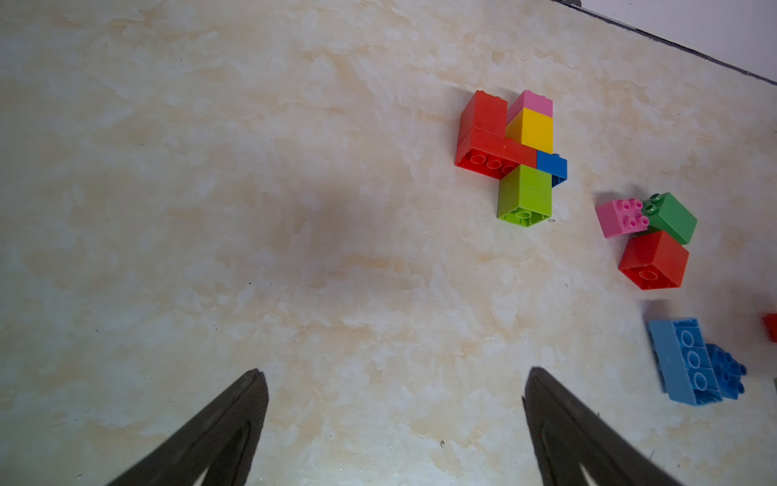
Would moving the red studded plastic brick at x=654, y=260 a bit to the right, as the camera sees it, bring it sideways closer to the green brick at x=524, y=186?
A: no B: yes
Answer: A
After rotating the image 360 degrees, is the green brick at x=524, y=186 on the left or right of the red studded plastic brick at x=654, y=260?
A: right B: left
Answer: B
